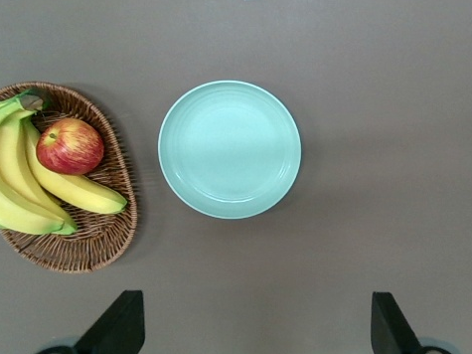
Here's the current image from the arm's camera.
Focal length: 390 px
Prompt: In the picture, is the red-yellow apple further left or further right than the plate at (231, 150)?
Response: left

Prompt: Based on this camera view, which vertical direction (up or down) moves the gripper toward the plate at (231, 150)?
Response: up

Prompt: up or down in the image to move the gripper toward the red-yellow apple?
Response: up

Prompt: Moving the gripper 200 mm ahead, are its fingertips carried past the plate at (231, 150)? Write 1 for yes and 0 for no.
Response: 0

